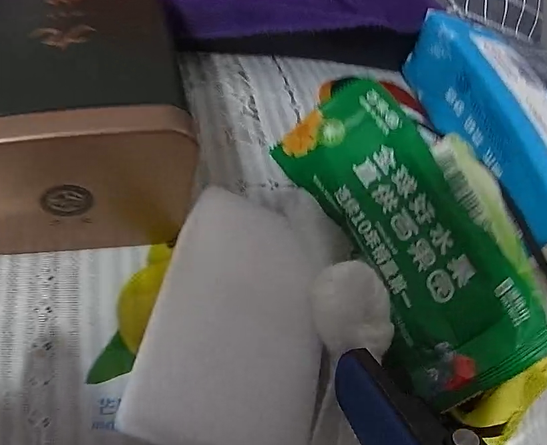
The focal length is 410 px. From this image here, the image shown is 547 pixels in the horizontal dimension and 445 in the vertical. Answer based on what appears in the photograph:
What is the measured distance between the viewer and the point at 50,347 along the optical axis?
119 millimetres

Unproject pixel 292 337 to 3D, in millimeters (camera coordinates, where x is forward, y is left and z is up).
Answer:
(115, -6, -32)

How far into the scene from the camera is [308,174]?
0.156 m

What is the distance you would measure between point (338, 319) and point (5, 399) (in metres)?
0.109

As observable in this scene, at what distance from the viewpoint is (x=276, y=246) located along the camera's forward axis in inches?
5.06

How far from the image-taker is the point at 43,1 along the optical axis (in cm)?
12.4

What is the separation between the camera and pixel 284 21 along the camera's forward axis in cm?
21.2

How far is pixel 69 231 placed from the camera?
0.426 feet

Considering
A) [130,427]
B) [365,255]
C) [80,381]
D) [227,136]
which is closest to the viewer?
[130,427]

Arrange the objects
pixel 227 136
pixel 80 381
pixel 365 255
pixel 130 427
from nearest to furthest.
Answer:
pixel 130 427
pixel 80 381
pixel 365 255
pixel 227 136

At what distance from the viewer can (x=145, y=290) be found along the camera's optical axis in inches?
5.59

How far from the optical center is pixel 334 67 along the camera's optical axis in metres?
0.254

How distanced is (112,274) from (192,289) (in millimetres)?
49

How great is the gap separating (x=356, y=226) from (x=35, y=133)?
0.348 feet

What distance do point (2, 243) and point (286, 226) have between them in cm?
10.1

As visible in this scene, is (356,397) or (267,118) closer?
(356,397)

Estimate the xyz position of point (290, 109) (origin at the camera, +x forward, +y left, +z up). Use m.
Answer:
(0.217, -0.011, 0.060)

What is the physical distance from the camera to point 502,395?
13.0cm

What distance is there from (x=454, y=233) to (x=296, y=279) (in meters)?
0.052

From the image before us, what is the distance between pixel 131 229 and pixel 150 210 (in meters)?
0.013

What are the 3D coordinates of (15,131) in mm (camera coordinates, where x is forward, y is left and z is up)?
(91, 66, 25)

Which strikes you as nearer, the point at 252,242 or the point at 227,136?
the point at 252,242
